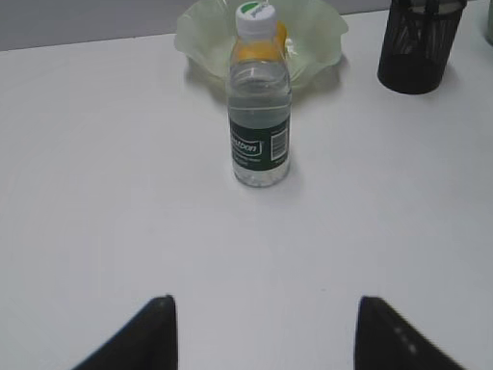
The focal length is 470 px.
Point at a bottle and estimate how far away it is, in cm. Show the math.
Pixel: (259, 116)
Edges: (226, 94), (291, 94)
Apparent span = 291 - 226 = 65 px
True span ~ 5.6 cm
Distance = focal length * true span / apparent span = 470 * 5.6 / 65 = 40.5 cm
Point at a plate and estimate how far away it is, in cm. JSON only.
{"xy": [323, 33], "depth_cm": 60.8}
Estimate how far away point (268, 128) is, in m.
0.420
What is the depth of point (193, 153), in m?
0.513
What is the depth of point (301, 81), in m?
0.561
